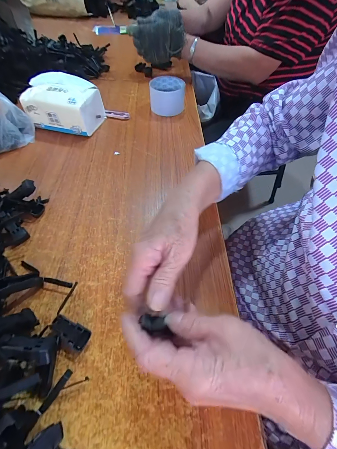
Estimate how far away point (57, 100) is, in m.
0.428
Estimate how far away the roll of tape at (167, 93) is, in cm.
54.9
